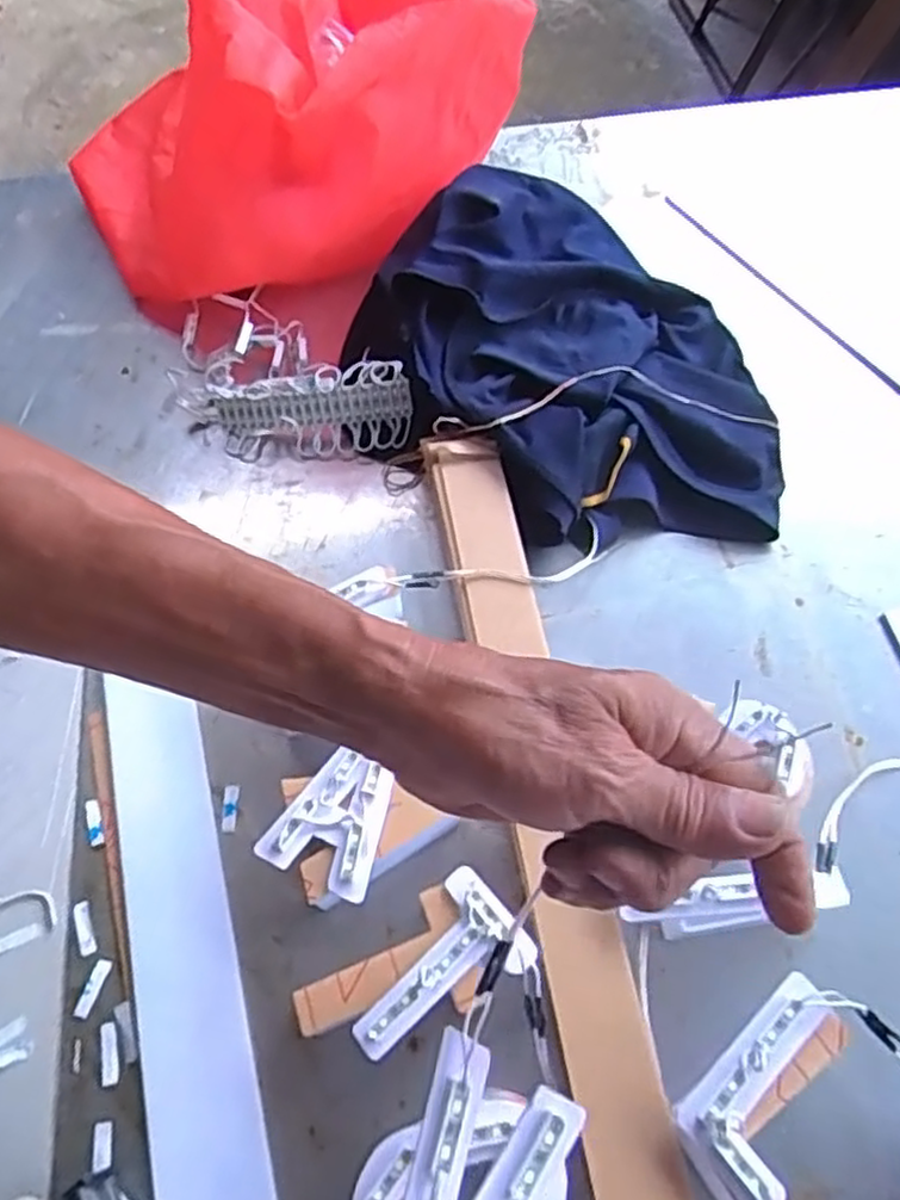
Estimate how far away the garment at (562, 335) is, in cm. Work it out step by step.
Endpoints: (403, 236), (775, 540)
Actual size ~ 34.1 cm
Size in pixels = sqrt((775 - 403)**2 + (540 - 236)**2) = 480 px
Focal length ~ 820 px
Distance = focal length * actual size / size in pixels = 820 * 34.1 / 480 = 58.3 cm
